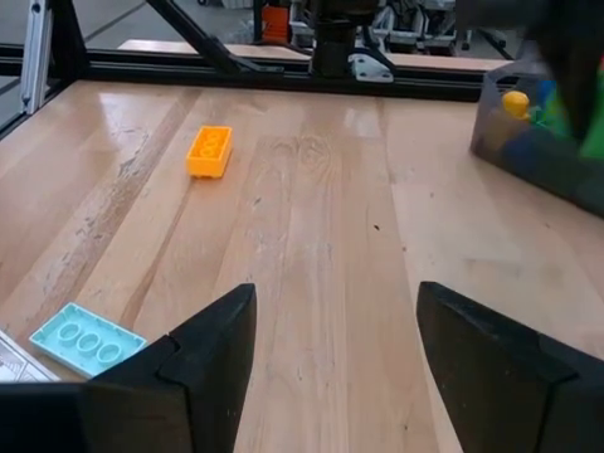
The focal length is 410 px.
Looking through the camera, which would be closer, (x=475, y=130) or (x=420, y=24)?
(x=475, y=130)

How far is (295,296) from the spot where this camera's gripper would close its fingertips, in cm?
18.1

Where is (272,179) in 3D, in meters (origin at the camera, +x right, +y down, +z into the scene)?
(-0.029, -0.046, 0.397)

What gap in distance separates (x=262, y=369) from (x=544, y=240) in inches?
10.25

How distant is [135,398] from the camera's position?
4.4cm

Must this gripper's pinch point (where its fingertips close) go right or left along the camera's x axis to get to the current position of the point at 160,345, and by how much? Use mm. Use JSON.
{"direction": "left", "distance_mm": 33}

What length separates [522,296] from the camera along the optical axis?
29.6 cm

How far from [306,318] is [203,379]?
214mm

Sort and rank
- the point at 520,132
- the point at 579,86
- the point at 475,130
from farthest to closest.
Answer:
the point at 475,130 > the point at 520,132 > the point at 579,86

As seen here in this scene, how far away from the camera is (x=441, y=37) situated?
6.595ft

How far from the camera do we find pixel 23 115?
0.478m

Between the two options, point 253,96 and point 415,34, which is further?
point 415,34

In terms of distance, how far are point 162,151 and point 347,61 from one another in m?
0.279

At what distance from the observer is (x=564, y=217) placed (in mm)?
370

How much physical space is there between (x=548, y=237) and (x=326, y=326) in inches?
8.51

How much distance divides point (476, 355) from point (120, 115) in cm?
51.0

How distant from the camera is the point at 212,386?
68mm

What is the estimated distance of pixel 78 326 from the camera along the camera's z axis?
24.6 centimetres

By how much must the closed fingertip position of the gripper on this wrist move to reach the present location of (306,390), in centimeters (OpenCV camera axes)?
(-0.6, 7.6, 12.5)

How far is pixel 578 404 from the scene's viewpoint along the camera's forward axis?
0.173ft

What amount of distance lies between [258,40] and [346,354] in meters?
2.512

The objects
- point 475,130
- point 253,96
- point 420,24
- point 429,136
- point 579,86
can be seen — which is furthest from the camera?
point 420,24

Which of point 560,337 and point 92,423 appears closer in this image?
point 92,423

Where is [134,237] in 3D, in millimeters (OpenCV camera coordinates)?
(-136, 9, 327)

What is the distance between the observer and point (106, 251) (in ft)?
1.031

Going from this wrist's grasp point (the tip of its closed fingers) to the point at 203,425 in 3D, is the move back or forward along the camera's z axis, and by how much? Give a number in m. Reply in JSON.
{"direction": "back", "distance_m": 0.045}

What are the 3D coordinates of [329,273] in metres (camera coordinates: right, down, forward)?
(0.020, 0.035, 0.305)
